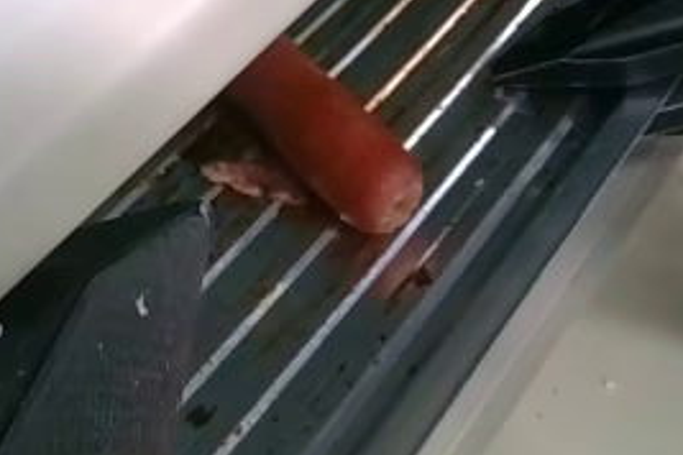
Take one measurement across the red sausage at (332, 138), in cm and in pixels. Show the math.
True span ≈ 2.1 cm
Opposite edges: (293, 178), (364, 107)
Apparent span = √((364 − 293)² + (178 − 107)²) = 100 px
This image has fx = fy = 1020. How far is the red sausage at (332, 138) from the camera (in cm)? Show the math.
Distance = focal length × true span / apparent span = 1020 × 2.1 / 100 = 21.4 cm
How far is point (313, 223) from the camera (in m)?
0.209
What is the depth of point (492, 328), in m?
0.190
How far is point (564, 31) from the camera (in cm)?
22.3
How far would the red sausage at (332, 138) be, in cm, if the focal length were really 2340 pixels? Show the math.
Distance = focal length × true span / apparent span = 2340 × 2.1 / 100 = 49.1 cm
